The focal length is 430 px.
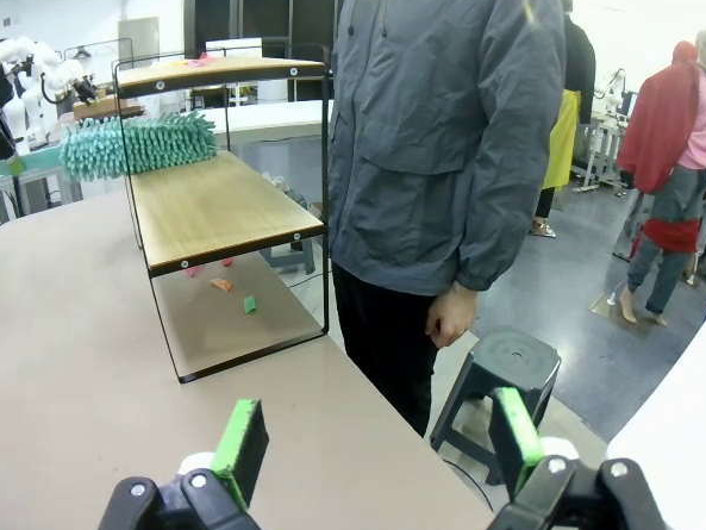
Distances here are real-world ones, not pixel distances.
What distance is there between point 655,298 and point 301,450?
2309 millimetres

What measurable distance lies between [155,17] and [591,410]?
647.4cm

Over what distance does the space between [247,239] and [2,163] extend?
481 millimetres

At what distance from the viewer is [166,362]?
1.671 ft

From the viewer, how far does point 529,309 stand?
215.4 cm

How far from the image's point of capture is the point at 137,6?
4.63 m

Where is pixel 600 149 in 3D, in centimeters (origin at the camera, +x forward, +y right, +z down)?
(431.3, 287.6, -137.8)

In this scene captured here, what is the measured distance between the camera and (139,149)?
668 millimetres

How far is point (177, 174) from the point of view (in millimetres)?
660

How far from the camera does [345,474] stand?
38.6 cm

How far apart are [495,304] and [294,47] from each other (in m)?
6.07

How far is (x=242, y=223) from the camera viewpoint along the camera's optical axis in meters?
0.49

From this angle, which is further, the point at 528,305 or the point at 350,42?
the point at 528,305

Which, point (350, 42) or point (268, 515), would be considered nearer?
point (268, 515)

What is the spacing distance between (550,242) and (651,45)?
3.59 meters

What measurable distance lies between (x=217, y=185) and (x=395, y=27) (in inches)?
13.72

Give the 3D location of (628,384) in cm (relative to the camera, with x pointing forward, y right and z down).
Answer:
(163.8, 126.6, 53.6)

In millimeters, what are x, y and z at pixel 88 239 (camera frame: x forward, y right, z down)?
(802, -568, -59)

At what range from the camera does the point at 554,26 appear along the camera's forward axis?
1.535ft

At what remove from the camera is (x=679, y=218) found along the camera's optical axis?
1703 millimetres

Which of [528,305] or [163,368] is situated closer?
[163,368]

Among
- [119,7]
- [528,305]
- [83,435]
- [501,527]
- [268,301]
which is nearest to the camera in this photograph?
[501,527]

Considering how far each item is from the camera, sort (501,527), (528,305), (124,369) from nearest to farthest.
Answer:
(501,527) < (124,369) < (528,305)
